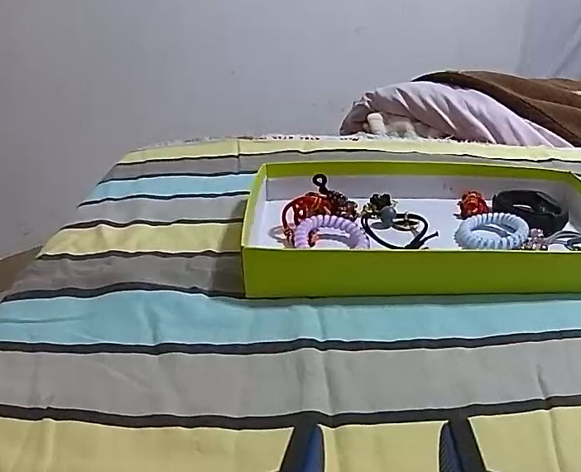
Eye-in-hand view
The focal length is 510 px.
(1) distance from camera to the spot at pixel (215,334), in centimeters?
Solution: 28.0
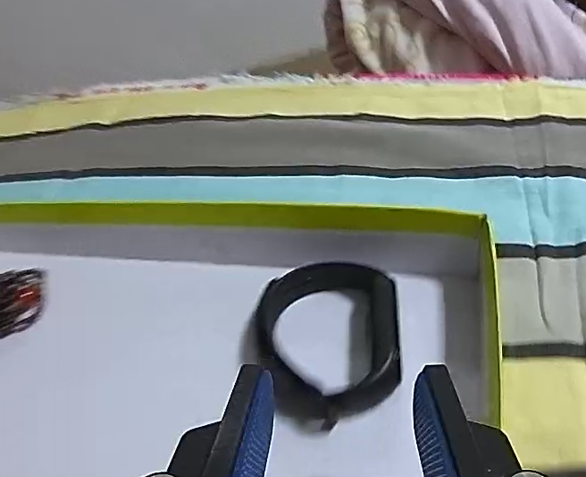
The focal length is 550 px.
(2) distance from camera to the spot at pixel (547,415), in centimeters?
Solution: 16.8
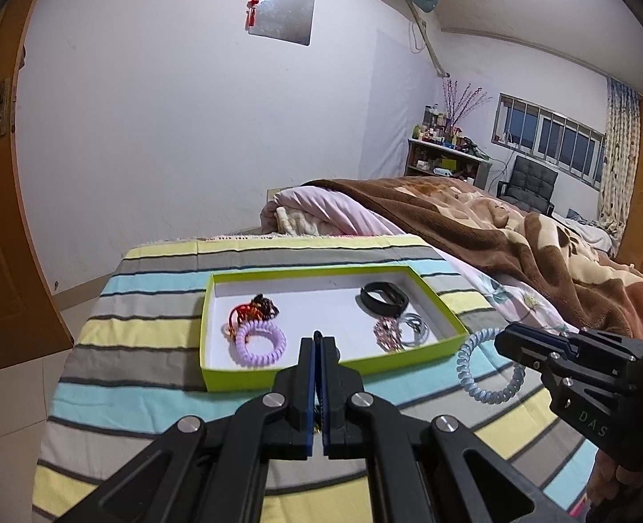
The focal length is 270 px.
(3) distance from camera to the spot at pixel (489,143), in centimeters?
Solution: 209.5
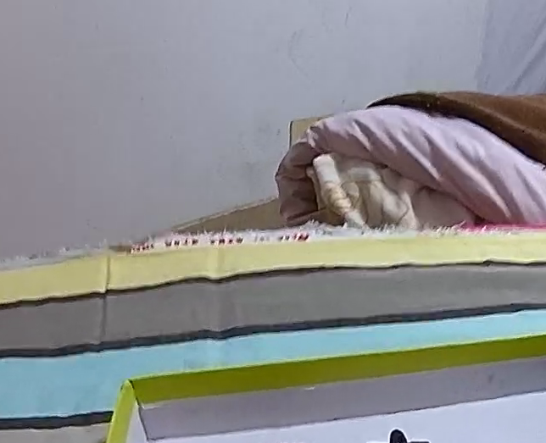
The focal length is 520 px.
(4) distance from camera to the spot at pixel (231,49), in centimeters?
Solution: 123.2
